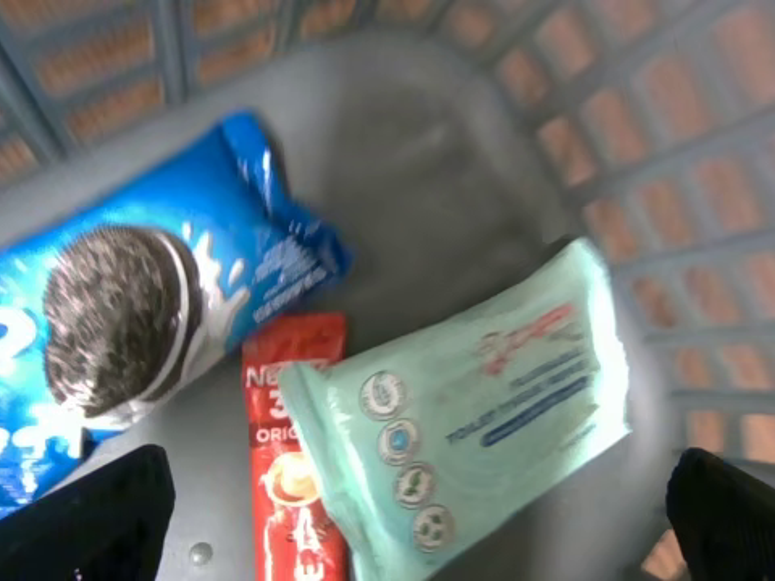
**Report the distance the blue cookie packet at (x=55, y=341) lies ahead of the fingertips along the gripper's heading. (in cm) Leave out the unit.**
3.7

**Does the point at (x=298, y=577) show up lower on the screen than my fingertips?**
yes

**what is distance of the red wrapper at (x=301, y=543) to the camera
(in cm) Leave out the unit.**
15.3

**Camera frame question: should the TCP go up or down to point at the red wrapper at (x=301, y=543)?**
down

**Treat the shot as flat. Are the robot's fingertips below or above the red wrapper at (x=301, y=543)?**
above

